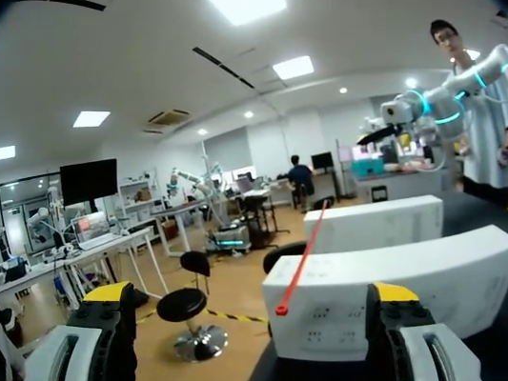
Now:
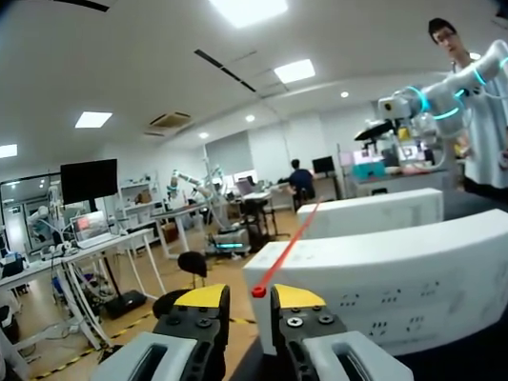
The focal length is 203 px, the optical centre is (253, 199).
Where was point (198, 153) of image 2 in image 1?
[197, 150]
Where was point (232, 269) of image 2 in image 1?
[232, 265]
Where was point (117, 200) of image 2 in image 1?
[117, 199]
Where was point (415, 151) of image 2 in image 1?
[413, 147]
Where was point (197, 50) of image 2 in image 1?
[195, 47]
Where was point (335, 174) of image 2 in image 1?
[334, 170]
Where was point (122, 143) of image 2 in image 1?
[120, 141]
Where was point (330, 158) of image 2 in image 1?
[329, 154]
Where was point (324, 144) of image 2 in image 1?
[323, 140]
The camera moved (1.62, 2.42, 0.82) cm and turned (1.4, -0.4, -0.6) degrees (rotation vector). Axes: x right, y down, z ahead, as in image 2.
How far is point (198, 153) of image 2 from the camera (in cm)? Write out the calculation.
In image 1: (197, 150)
Lens distortion: small
With the camera's turn undone = (197, 150) rotated by (-1.4, 0.4, 0.6) degrees = (199, 155)
Parallax in y = 155 - 153 = 2 px, too small to triangulate
Depth by eye: about 644.3 cm
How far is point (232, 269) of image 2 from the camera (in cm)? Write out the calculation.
In image 1: (232, 265)
Lens distortion: small
With the camera's turn undone = (232, 265) rotated by (-1.4, 0.4, 0.6) degrees = (233, 270)
Parallax in x = 233 - 232 = 1 px, too small to triangulate
Depth by eye: about 232.3 cm
